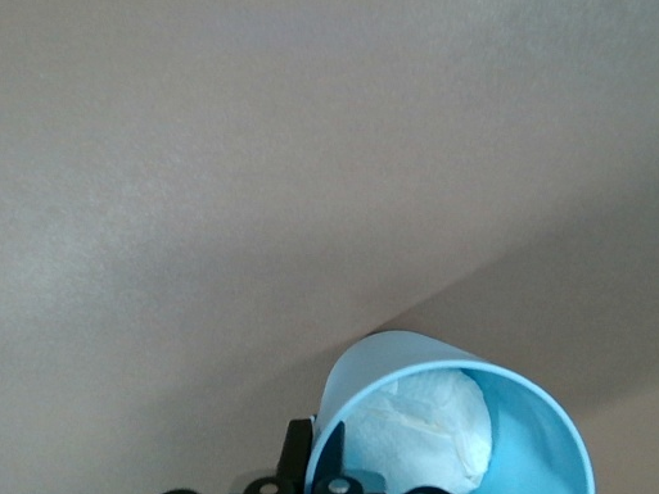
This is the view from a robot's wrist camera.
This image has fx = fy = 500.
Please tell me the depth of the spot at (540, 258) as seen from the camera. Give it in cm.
18.6cm.
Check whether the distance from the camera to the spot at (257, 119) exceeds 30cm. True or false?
False.
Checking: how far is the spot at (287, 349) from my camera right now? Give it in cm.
20.8cm.
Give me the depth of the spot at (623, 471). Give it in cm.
20.2cm.
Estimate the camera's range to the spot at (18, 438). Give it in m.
0.235m.
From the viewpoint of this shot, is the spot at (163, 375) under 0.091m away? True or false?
False.
